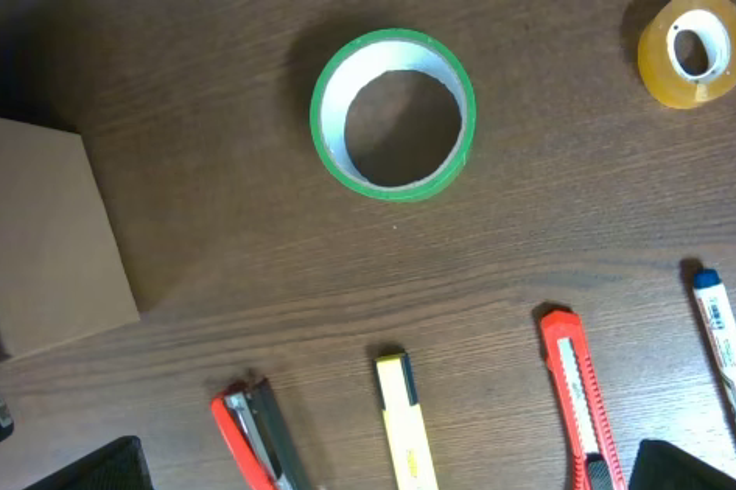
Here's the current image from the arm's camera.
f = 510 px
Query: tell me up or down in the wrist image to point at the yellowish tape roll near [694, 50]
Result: up
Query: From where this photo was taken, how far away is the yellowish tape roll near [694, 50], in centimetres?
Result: 29.0
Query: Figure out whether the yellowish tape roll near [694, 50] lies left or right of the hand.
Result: right
